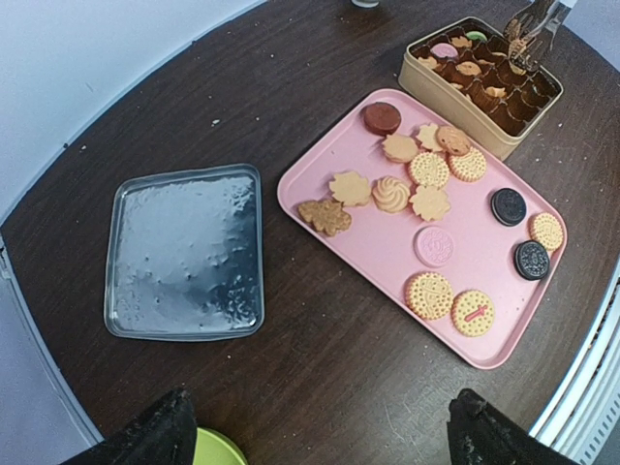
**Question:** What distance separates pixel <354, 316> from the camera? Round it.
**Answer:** 31 cm.

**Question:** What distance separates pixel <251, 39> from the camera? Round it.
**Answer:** 44 cm.

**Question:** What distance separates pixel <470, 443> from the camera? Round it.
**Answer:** 8 cm.

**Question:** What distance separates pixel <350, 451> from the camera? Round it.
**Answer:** 27 cm.

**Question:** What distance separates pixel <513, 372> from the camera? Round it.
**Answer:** 29 cm.

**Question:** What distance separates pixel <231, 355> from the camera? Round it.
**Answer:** 30 cm.

